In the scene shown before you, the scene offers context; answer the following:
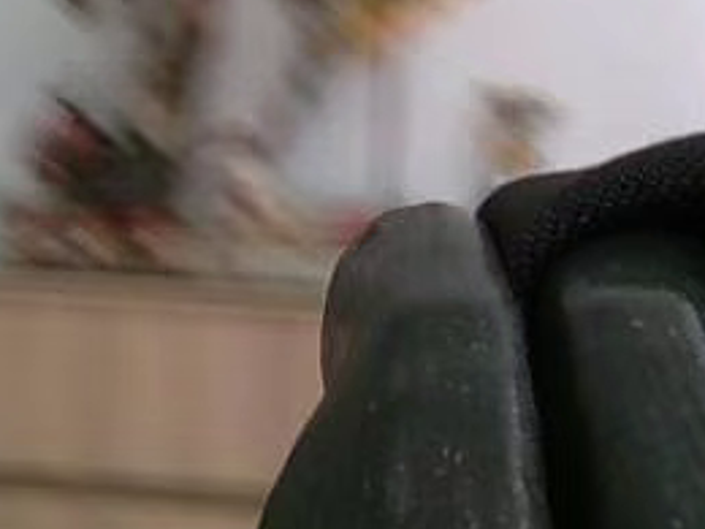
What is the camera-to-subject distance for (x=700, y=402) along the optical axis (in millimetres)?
64

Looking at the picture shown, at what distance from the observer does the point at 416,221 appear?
9.1 cm

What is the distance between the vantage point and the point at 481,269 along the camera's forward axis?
3.18 inches

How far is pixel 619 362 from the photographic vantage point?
2.70 inches

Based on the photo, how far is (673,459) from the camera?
2.37 inches

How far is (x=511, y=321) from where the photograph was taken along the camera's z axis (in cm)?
7.5

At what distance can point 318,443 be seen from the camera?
0.07 metres

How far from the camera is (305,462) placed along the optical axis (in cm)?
6.7

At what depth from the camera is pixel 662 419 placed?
6.3cm
